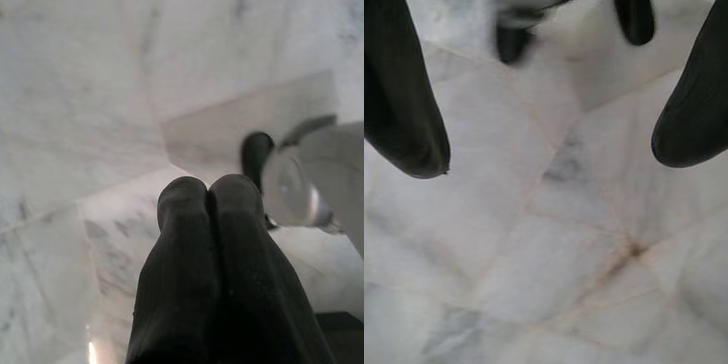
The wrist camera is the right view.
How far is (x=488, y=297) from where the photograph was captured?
26.56 inches

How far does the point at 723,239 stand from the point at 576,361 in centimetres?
43.0

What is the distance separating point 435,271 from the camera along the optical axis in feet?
2.139

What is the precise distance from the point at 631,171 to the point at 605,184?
58mm

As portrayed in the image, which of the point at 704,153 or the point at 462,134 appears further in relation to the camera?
the point at 462,134

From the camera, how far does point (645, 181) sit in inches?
27.50

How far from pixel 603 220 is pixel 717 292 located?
353 millimetres

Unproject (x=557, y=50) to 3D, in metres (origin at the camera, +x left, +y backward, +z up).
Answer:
(-0.021, -0.625, 0.240)

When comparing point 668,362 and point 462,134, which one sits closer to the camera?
point 462,134

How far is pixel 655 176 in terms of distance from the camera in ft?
2.310

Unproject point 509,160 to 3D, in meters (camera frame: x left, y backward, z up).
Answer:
(0.069, -0.642, 0.041)

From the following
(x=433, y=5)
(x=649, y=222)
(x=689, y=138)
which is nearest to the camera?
(x=689, y=138)

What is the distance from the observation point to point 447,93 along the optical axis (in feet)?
1.979

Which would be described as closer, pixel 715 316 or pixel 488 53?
pixel 488 53

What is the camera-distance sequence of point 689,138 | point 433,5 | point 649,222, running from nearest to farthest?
point 689,138 → point 433,5 → point 649,222

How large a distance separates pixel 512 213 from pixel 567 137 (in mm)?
180

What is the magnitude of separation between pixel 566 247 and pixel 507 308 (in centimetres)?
16.8

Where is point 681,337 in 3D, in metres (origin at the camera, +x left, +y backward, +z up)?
(-0.313, -0.792, -0.360)

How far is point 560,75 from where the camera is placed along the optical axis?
2.078ft

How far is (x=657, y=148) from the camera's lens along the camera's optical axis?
0.327ft

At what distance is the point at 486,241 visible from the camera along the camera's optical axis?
659 mm

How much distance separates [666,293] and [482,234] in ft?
1.408

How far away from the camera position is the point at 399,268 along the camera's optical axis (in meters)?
0.642
